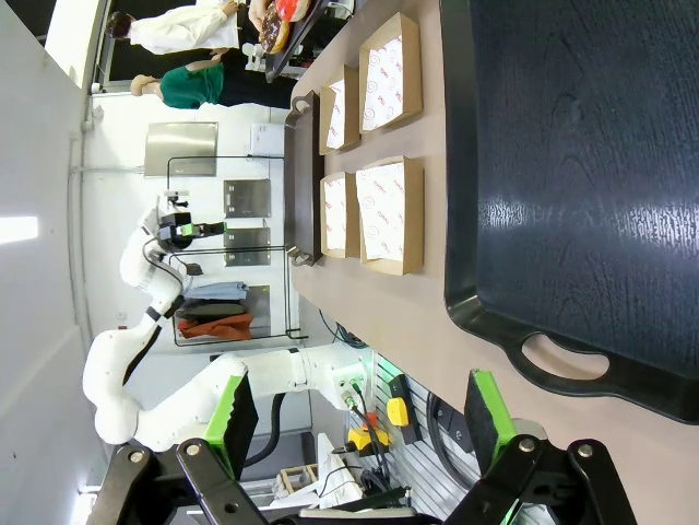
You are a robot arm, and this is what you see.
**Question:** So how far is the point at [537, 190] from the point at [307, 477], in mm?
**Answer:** I get 3784mm.

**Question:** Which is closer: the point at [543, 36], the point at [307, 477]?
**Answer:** It's the point at [543, 36].

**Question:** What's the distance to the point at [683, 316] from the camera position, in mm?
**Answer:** 181mm from the camera.

